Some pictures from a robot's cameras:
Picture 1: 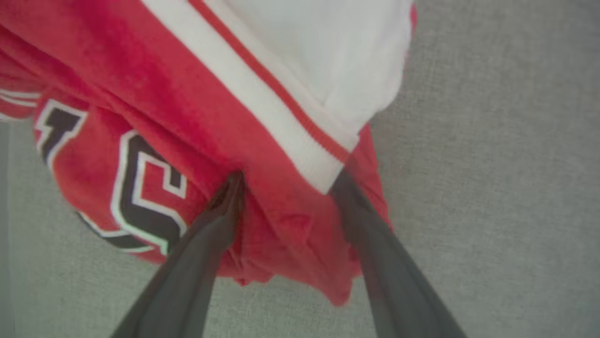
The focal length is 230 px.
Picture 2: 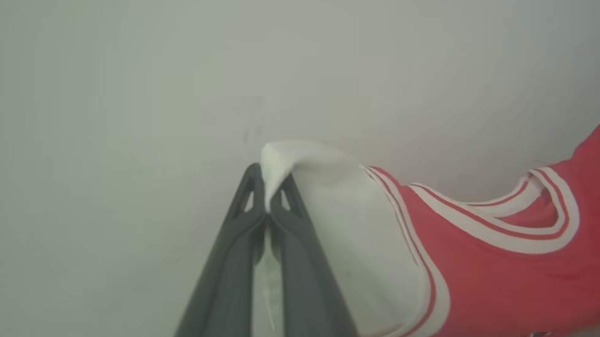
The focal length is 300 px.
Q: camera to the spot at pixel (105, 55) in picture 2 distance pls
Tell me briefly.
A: Roughly 22.9 cm.
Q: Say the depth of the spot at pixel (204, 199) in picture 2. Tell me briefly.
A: About 30.4 cm from the camera.
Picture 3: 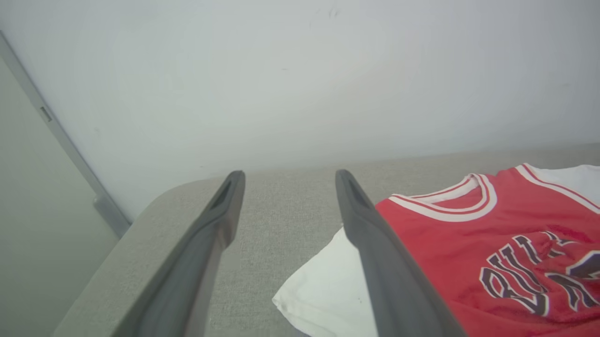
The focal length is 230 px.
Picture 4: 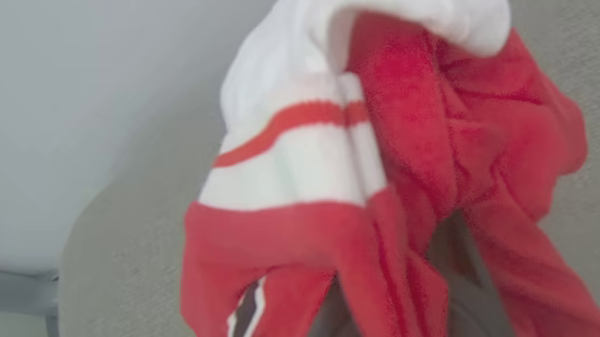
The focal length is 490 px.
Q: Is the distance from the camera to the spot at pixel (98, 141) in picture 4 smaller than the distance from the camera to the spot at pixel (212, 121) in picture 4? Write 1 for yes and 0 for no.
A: 0
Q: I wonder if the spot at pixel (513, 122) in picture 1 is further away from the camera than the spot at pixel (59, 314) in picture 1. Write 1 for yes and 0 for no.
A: 0
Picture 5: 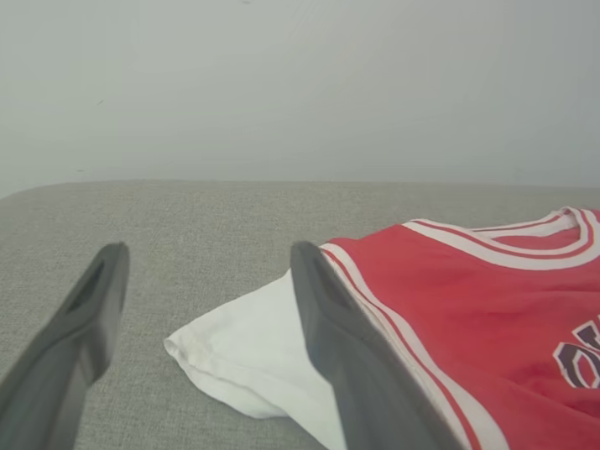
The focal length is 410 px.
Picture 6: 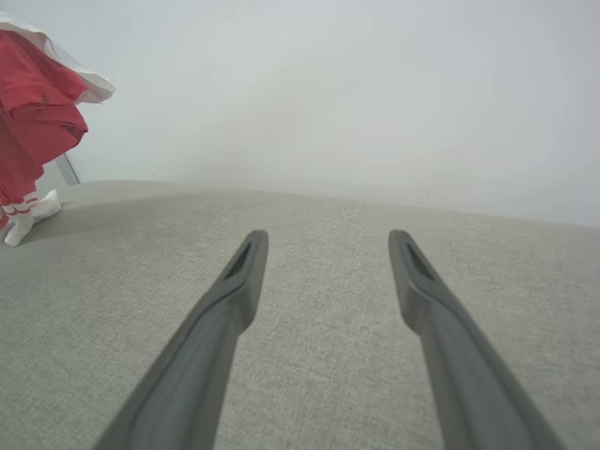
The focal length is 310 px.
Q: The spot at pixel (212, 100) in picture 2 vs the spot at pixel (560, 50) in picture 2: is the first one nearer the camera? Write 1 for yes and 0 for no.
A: 1
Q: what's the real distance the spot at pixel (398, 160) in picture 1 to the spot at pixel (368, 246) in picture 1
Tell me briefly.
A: Roughly 6.1 cm.
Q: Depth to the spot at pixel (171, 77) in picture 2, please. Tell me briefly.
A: Around 24.8 cm.
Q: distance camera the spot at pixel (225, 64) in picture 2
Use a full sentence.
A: The camera is 25.4 cm from the spot at pixel (225, 64) in picture 2.
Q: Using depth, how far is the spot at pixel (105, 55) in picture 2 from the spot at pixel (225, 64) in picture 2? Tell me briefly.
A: Around 9.7 cm.
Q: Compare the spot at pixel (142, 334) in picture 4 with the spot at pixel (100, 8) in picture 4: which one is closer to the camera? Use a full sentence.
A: The closer one is the spot at pixel (142, 334) in picture 4.
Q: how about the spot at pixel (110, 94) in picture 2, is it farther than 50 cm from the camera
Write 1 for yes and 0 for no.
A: 0
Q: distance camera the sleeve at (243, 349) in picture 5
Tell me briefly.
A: Roughly 23.0 cm.
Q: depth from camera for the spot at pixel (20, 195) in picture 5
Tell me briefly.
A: 41.7 cm.
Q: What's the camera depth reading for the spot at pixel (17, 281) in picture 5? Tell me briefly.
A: Its depth is about 27.7 cm.
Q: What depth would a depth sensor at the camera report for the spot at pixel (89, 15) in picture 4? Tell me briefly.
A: Looks like 48.8 cm.
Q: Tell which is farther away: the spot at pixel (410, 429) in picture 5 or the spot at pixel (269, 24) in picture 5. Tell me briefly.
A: That's the spot at pixel (269, 24) in picture 5.
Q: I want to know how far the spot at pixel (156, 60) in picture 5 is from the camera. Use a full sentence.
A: The camera is 52.3 cm from the spot at pixel (156, 60) in picture 5.
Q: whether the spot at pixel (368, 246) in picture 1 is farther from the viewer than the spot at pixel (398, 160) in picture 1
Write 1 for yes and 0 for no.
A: 0
